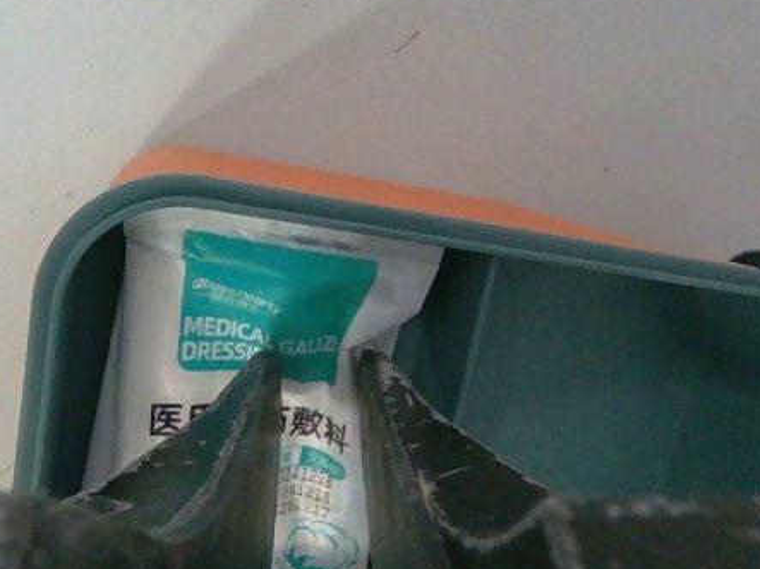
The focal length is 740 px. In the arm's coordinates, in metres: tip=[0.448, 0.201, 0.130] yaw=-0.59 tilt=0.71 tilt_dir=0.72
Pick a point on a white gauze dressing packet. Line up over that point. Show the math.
White gauze dressing packet: pixel (247, 285)
Where the gripper would land: (318, 362)
Error right in the picture ≈ -0.014 m
Error up in the picture ≈ 0.018 m
Picture right, in the arm's axes = (cos(yaw), sin(yaw)) = (cos(-0.59), sin(-0.59)) = (0.831, -0.556)
Picture up, in the arm's axes = (-sin(yaw), cos(yaw)) = (0.556, 0.831)
Move = error right × picture right + error up × picture up = -0.014 × (0.831, -0.556) + 0.018 × (0.556, 0.831) = (-0.002, 0.023) m
Goal = tip + move = (0.448, 0.201) + (-0.002, 0.023) = (0.446, 0.224) m
Length of the move = √((-0.002)² + 0.023²) = 0.023 m
Already lined up (within 0.02 m)? 0.023 ≥ 0.02, so no
